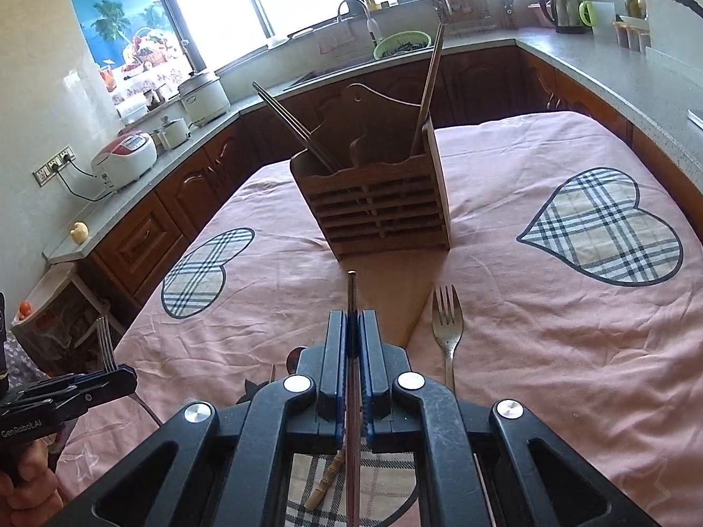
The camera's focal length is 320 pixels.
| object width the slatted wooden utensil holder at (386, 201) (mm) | 149 |
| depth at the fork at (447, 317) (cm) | 28 |
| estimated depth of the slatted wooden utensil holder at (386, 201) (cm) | 32 |
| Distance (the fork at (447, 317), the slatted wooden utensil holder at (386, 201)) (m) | 0.13 |
